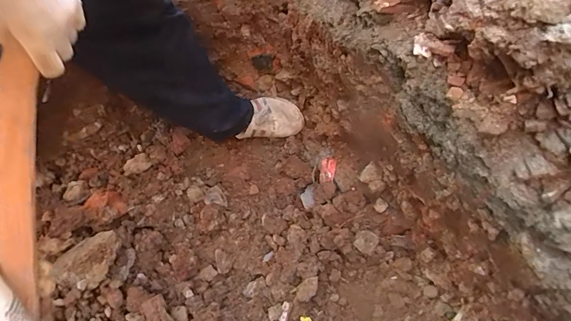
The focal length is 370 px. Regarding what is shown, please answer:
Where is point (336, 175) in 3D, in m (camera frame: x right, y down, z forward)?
(0.116, 0.034, 0.839)

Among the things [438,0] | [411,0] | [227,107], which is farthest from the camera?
[227,107]

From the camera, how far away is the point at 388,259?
731 mm

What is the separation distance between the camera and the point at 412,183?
0.60 metres

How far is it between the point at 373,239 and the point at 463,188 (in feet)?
0.92

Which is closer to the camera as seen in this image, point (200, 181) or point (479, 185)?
point (479, 185)

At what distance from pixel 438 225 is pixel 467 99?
224 mm

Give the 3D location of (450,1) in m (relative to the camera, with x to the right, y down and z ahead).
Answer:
(0.186, -0.180, 0.417)

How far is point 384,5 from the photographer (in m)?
0.50

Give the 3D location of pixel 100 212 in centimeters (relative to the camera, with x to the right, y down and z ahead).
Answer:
(-36.5, 10.4, 73.2)

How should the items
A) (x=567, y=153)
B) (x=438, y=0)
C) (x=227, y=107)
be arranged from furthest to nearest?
(x=227, y=107) → (x=438, y=0) → (x=567, y=153)

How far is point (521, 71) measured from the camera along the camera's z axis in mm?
368

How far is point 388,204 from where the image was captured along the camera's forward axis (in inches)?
28.66

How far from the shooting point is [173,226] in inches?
32.13

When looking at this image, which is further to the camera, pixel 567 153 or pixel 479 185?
pixel 479 185

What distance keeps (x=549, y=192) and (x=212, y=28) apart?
726mm

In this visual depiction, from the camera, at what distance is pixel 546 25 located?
13.16 inches

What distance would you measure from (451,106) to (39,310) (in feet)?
1.77

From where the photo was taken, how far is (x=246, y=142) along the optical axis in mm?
942

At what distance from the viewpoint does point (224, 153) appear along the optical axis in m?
0.93

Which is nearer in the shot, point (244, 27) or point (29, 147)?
point (29, 147)

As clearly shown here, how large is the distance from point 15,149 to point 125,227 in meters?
0.38

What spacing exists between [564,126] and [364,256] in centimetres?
44.6
